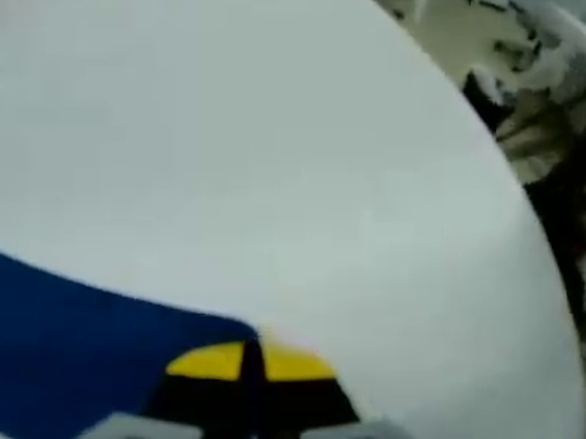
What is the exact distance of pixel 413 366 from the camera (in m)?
0.126

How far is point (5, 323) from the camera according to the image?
105 mm

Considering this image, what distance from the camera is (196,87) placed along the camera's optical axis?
0.635 ft

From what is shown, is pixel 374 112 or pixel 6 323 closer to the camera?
pixel 6 323

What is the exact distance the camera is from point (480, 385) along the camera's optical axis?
0.401 feet

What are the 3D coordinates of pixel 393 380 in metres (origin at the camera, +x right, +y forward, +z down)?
(0.047, 0.123, 0.072)

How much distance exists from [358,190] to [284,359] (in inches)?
3.86

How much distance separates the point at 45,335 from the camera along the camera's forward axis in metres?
0.108

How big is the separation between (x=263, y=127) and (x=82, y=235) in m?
0.120

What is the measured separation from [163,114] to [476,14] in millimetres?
3744

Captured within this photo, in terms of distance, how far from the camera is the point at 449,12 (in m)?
2.280

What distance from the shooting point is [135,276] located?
132 mm

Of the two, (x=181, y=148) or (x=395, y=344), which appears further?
(x=181, y=148)

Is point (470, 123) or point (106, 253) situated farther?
point (470, 123)

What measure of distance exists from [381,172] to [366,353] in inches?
3.85

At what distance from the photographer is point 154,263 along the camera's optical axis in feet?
0.448

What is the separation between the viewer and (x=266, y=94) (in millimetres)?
195

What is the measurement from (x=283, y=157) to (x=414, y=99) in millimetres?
117

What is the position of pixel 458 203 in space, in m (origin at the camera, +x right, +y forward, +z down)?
(0.099, 0.169, -0.008)

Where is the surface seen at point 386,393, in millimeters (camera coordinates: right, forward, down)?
(44, 120, 77)

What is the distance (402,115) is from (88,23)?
0.331 metres
